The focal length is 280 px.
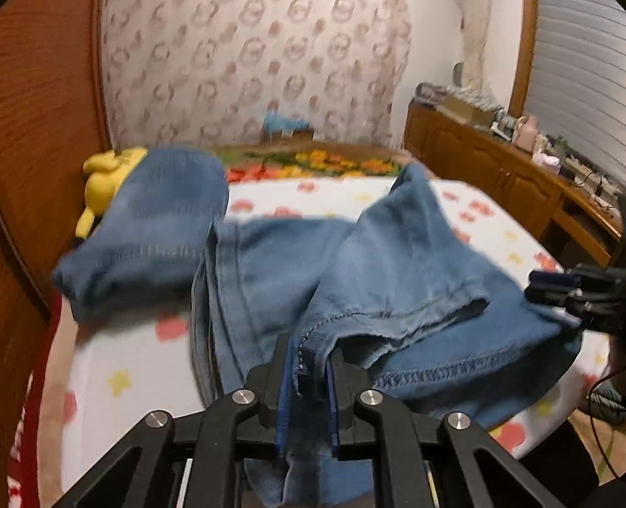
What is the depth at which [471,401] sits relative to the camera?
0.510 feet

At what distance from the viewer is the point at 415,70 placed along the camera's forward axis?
5.889 ft

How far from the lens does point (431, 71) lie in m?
1.810

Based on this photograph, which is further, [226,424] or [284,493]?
[284,493]

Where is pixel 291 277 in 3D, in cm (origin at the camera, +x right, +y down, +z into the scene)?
(-1.5, 1.6, 19.6)

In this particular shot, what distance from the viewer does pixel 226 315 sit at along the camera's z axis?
0.170 meters

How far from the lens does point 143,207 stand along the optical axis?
277mm

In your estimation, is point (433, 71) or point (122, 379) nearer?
point (122, 379)

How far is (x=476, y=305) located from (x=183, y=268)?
23.0 centimetres

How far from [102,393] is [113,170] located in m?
0.823

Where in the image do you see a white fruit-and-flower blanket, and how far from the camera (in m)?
(132,356), 0.190 m

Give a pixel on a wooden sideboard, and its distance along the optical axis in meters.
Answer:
(502, 171), 1.276 meters

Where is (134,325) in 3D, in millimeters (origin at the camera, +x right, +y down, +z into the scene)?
(-159, 61, 213)

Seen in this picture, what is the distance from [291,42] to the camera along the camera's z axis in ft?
5.006

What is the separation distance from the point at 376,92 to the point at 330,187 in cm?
184.2

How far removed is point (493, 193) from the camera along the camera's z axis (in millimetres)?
1356

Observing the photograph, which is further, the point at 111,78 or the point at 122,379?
the point at 111,78

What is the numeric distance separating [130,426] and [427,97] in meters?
2.335

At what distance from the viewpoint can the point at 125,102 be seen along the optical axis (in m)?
1.448
